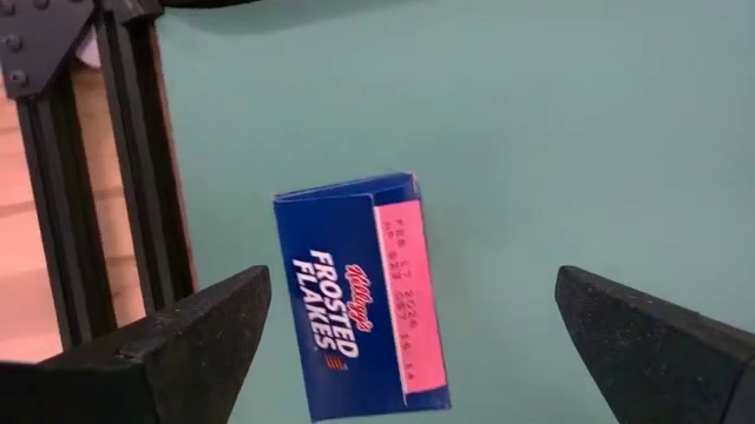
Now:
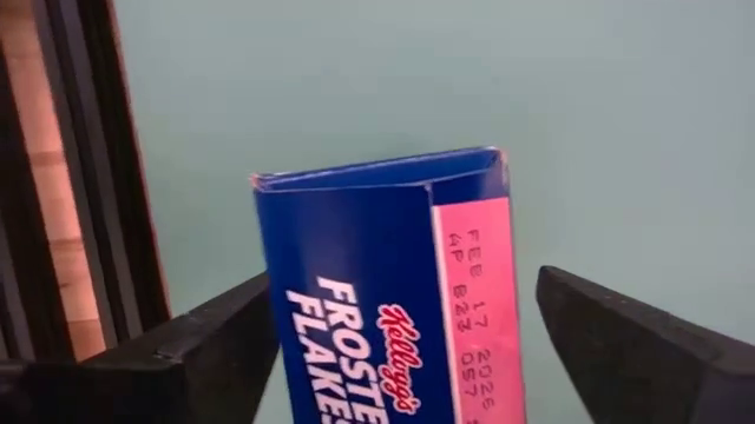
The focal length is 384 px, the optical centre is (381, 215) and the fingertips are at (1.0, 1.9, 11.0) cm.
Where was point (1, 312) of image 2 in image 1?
[69, 316]
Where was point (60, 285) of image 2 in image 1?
[113, 294]
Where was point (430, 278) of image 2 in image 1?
[375, 248]
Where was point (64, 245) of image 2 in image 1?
[119, 261]
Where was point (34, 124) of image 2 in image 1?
[99, 168]
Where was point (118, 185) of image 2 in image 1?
[163, 210]
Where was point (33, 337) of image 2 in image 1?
[92, 336]
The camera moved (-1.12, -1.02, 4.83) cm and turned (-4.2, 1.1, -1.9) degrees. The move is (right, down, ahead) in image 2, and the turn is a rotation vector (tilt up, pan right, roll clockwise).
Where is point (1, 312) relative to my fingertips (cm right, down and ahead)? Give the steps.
Match in image 1: (69, 316)
Lens distortion: small
With the camera's turn undone = (69, 316) rotated by (4.2, -1.1, 1.9) degrees = (59, 277)
Disparity in x = 59 - 1 = 58 px
Pixels from centre = 59 - 381 = -322 px
Depth = (focal length * move right - pixels from centre * move ahead) / disparity = (384 * (-1.12) - (-322) * 4.83) / 58 = (-430.08 - (-1555.26)) / 58 = 1125.18 / 58 = 19.4 cm
Right of the camera ≈ -19.4 cm
Down from the camera ≈ 5.0 cm
Offset = (right, down, depth) - fingertips = (-19.4, 5.0, 19.4) - (1.0, 1.9, 11.0) = (-20.4, 3.1, 8.4) cm
Between the fingers? no
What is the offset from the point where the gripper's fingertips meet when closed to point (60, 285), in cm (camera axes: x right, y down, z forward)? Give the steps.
Match in image 1: (113, 294)
Lens distortion: small
With the camera's turn undone = (113, 294) rotated by (4.2, -1.1, 1.9) degrees = (103, 257)
Disparity in x = 103 - 60 = 43 px
Pixels from centre = 103 - 381 = -278 px
Depth = (focal length * move right - pixels from centre * move ahead) / disparity = (384 * (-1.12) - (-278) * 4.83) / 43 = (-430.08 - (-1342.74)) / 43 = 912.66 / 43 = 21.2 cm
Right of the camera ≈ -18.0 cm
Down from the camera ≈ 3.9 cm
Offset = (right, down, depth) - fingertips = (-18.0, 3.9, 21.2) - (1.0, 1.9, 11.0) = (-19.0, 2.0, 10.2) cm
Between the fingers? no
